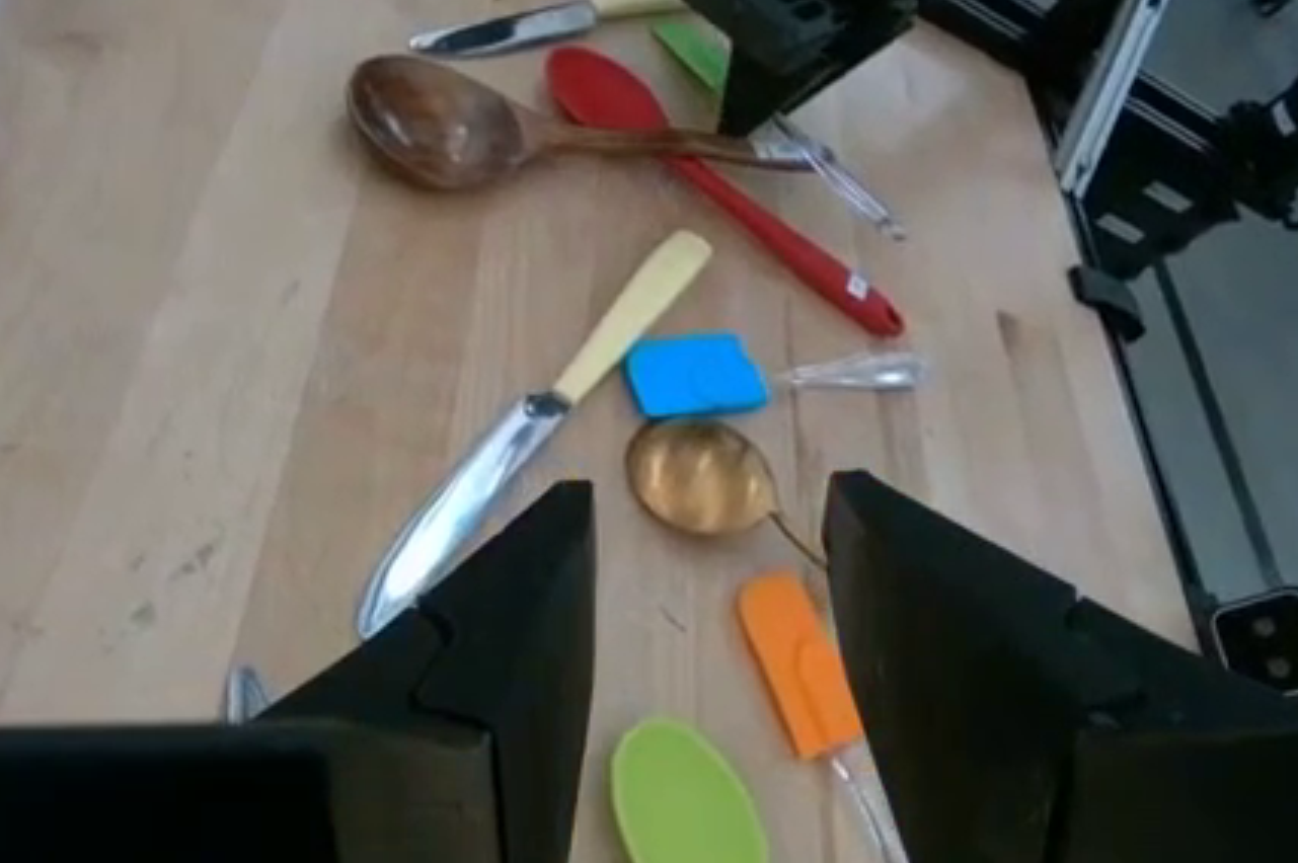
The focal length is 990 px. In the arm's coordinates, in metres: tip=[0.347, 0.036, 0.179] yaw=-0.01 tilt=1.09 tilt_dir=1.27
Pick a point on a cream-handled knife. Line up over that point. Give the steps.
Cream-handled knife: pixel (451, 515)
Spot straight below the gripper: (292, 833)
Gap right in the image ~ 0.030 m
Gap up in the image ~ 0.091 m
Image right, in the arm's axes = (cos(yaw), sin(yaw)) = (cos(-0.01), sin(-0.01)) = (1.000, -0.010)
Image up, in the arm's axes = (-sin(yaw), cos(yaw)) = (0.010, 1.000)
Move = gap right * image right + gap up * image up = 0.030 * (1.000, -0.010) + 0.091 * (0.010, 1.000) = (0.031, 0.091) m
Goal = tip + move = (0.347, 0.036) + (0.031, 0.091) = (0.378, 0.127) m
Distance to move = sqrt(0.031**2 + 0.091**2) = 0.096 m
Lined up to begin with (within 0.02 m)? 0.096 >= 0.02, so no
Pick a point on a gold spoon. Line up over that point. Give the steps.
Gold spoon: pixel (700, 469)
Spot straight below the gripper: (292, 833)
Gap right in the image ~ 0.117 m
Gap up in the image ~ 0.127 m
Image right, in the arm's axes = (cos(yaw), sin(yaw)) = (cos(-0.01), sin(-0.01)) = (1.000, -0.010)
Image up, in the arm's axes = (-sin(yaw), cos(yaw)) = (0.010, 1.000)
Move = gap right * image right + gap up * image up = 0.117 * (1.000, -0.010) + 0.127 * (0.010, 1.000) = (0.118, 0.126) m
Goal = tip + move = (0.347, 0.036) + (0.118, 0.126) = (0.465, 0.162) m
Distance to move = sqrt(0.118**2 + 0.126**2) = 0.173 m
Lined up to begin with (within 0.02 m)? 0.173 >= 0.02, so no
